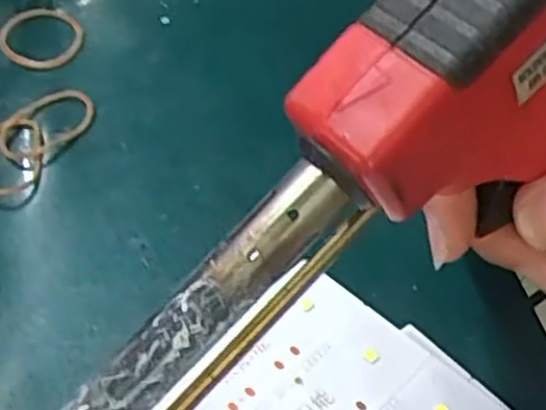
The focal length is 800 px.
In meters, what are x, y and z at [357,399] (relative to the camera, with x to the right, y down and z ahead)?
(0.021, 0.049, 0.201)

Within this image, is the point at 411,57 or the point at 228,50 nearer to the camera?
the point at 411,57

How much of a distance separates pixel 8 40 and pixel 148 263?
123 millimetres

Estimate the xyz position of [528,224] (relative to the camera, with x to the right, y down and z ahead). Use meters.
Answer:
(0.057, 0.004, 0.180)

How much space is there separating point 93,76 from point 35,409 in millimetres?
133

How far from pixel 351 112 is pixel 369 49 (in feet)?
0.04

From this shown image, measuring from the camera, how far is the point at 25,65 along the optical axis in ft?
0.99

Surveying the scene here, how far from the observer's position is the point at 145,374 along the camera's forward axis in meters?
0.15

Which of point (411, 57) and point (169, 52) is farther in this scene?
point (169, 52)

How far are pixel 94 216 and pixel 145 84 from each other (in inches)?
2.60

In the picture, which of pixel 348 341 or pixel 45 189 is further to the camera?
pixel 45 189

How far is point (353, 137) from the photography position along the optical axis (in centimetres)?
14.1

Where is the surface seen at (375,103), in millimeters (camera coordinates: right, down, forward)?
(18, -18, 141)

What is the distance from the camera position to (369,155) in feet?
0.46

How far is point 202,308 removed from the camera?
149 millimetres

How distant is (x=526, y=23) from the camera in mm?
140

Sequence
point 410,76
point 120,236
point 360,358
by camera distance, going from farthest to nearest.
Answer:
point 120,236
point 360,358
point 410,76

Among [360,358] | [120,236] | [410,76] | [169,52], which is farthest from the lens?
[169,52]

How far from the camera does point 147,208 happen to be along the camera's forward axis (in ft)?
0.84

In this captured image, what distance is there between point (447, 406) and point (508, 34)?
0.10 metres

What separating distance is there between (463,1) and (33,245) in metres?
0.16

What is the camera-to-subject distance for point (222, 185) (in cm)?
26.9

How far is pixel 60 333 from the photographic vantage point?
225mm
